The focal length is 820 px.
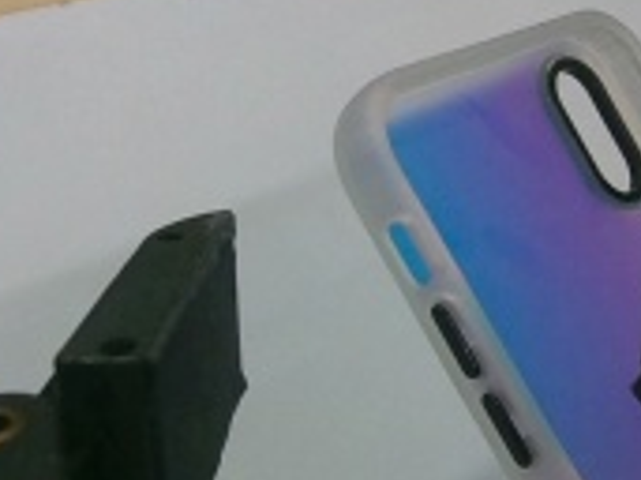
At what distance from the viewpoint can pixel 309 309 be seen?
256 millimetres

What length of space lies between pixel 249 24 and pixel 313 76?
0.134ft

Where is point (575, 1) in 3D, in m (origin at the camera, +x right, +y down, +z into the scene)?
(0.133, -0.124, 0.413)

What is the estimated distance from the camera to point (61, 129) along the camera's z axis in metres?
0.29

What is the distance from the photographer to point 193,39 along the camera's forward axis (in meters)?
0.34

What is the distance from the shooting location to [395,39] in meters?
0.36

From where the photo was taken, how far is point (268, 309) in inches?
9.95

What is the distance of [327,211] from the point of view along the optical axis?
0.28 meters

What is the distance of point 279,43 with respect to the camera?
13.54 inches

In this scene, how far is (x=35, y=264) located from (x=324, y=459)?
104 millimetres

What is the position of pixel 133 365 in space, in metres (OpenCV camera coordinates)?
(-0.016, 0.011, 0.072)

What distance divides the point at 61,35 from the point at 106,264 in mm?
116

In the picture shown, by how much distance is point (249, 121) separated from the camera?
30.9 centimetres

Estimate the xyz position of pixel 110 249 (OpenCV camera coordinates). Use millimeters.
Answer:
(-64, 3, 257)

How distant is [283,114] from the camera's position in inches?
12.37
